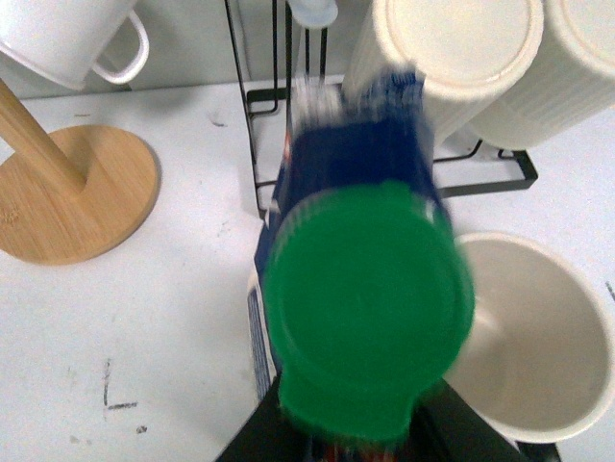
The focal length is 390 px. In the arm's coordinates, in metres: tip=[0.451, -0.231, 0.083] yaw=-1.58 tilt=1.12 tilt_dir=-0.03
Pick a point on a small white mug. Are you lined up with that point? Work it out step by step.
Small white mug: pixel (67, 38)
Where the gripper would land if lowered vertically: (341, 317)
Gap right in the image ≈ -0.131 m
Gap up in the image ≈ 0.150 m
Image right, in the arm's axes = (cos(yaw), sin(yaw)) = (cos(-1.58), sin(-1.58)) = (-0.009, -1.000)
Image up, in the arm's axes = (-sin(yaw), cos(yaw)) = (1.000, -0.009)
Move = gap right × image right + gap up × image up = -0.131 × (-0.009, -1.000) + 0.150 × (1.000, -0.009) = (0.151, 0.130) m
Goal = tip + move = (0.451, -0.231) + (0.151, 0.130) = (0.602, -0.101) m
Length of the move = √(0.151² + 0.130²) = 0.199 m
Lined up (within 0.02 m)? 0.199 ≥ 0.02, so no
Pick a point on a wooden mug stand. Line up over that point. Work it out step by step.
Wooden mug stand: pixel (67, 197)
Where the gripper would land if lowered vertically: (341, 317)
Gap right in the image ≈ -0.181 m
Gap up in the image ≈ 0.141 m
Image right, in the arm's axes = (cos(yaw), sin(yaw)) = (cos(-1.58), sin(-1.58)) = (-0.009, -1.000)
Image up, in the arm's axes = (-sin(yaw), cos(yaw)) = (1.000, -0.009)
Move = gap right × image right + gap up × image up = -0.181 × (-0.009, -1.000) + 0.141 × (1.000, -0.009) = (0.143, 0.180) m
Goal = tip + move = (0.451, -0.231) + (0.143, 0.180) = (0.594, -0.051) m
Length of the move = √(0.143² + 0.180²) = 0.230 m
Lined up already (within 0.02 m)? 0.230 ≥ 0.02, so no
